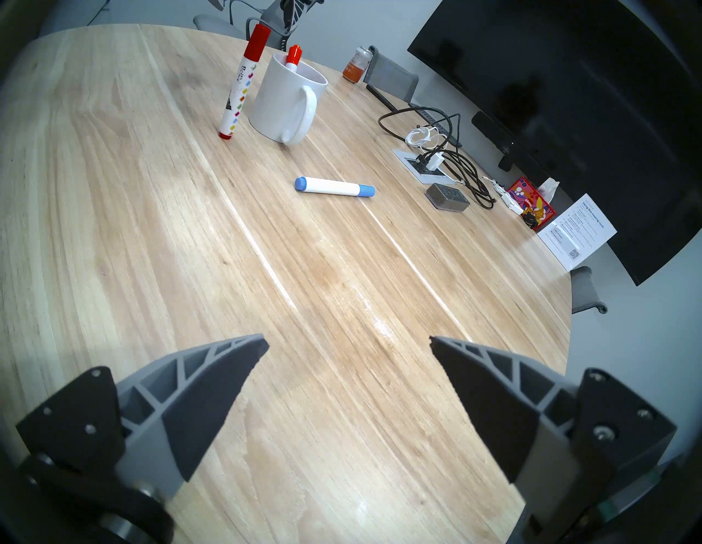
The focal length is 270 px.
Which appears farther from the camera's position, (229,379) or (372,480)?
(372,480)

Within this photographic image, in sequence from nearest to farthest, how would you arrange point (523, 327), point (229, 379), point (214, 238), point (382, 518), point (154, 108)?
point (229, 379), point (382, 518), point (214, 238), point (154, 108), point (523, 327)

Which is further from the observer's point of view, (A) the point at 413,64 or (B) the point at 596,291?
(A) the point at 413,64

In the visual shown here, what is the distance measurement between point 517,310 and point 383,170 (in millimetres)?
370

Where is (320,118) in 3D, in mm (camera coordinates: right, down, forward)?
(-53, -296, 514)

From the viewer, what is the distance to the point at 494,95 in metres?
1.10

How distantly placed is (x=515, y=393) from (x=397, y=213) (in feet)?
1.28

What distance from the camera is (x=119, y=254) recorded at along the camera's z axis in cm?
17.0

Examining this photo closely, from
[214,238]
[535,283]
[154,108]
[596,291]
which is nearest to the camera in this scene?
[214,238]

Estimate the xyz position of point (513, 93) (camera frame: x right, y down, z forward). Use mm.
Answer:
(747, -774, 1045)

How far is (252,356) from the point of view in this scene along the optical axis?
10.0 centimetres

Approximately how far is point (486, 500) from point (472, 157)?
1.46 m

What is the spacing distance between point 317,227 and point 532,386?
0.26 metres

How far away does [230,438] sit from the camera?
144 millimetres

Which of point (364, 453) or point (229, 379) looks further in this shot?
point (364, 453)

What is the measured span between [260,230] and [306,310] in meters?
0.09

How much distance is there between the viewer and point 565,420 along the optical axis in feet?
0.17

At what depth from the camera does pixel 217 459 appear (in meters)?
0.13

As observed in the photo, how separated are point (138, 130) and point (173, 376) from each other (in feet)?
0.99

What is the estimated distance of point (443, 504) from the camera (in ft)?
0.59

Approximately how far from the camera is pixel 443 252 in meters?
0.44

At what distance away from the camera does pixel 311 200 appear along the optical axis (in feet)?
1.08

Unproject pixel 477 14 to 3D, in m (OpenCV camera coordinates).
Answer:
(0.621, -1.204, 1.014)
